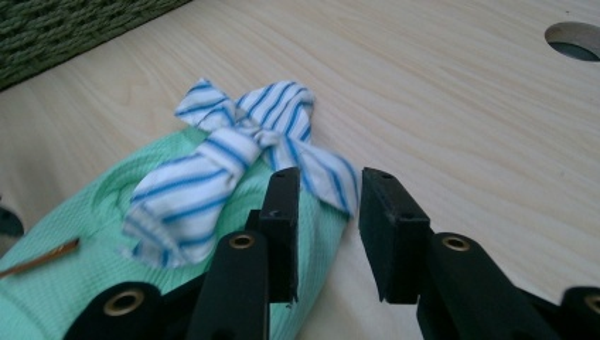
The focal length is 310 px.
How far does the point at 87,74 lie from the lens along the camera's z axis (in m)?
0.254

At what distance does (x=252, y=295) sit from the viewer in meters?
0.055

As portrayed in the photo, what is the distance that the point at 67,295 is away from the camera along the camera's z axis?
140mm

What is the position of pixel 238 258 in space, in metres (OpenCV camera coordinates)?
(-0.013, 0.019, 0.065)

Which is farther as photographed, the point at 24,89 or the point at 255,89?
the point at 24,89

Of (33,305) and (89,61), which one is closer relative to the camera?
(33,305)

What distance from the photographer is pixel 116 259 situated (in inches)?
6.00

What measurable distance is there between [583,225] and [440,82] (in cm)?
11.9

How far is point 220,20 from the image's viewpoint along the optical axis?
0.283m

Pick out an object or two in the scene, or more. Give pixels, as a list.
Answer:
- striped tie (234, 163)

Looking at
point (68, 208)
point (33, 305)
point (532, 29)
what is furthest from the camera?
point (532, 29)

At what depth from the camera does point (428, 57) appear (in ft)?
0.770

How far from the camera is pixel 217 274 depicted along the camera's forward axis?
2.36 inches

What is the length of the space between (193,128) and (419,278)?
162 millimetres

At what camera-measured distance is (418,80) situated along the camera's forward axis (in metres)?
0.222

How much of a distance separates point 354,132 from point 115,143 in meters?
0.163

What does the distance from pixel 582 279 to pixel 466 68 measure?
15.1 centimetres

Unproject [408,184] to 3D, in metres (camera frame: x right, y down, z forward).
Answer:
(0.062, 0.009, 0.176)
